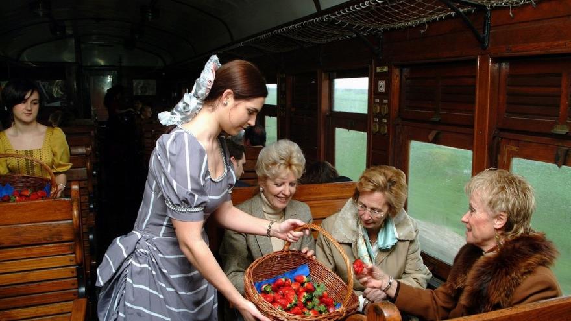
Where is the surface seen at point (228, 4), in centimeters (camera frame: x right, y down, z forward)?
(-103, -283, 873)

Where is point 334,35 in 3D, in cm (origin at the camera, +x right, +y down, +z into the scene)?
(54, -137, 529)

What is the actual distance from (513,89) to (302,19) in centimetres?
245

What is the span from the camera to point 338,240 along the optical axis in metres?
2.89

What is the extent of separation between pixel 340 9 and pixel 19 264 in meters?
3.07

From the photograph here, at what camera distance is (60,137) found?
400 cm

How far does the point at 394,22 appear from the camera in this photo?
165 inches

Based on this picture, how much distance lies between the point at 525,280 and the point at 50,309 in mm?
2610

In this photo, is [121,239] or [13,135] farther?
[13,135]

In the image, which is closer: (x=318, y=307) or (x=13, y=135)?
(x=318, y=307)

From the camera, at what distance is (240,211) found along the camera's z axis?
96.0 inches

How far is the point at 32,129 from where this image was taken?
3.87 meters

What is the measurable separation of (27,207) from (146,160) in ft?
20.3

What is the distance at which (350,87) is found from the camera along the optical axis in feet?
18.4

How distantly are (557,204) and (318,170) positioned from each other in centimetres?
175

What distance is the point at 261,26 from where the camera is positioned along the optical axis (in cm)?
837

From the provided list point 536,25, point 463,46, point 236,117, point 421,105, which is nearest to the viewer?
point 236,117

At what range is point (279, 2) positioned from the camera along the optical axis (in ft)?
23.2

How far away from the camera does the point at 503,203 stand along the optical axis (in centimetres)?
203

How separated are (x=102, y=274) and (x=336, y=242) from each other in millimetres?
1036

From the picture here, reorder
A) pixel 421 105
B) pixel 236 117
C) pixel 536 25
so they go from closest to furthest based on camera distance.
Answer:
pixel 236 117
pixel 536 25
pixel 421 105

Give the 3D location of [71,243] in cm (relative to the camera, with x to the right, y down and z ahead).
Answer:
(-131, 51, 293)
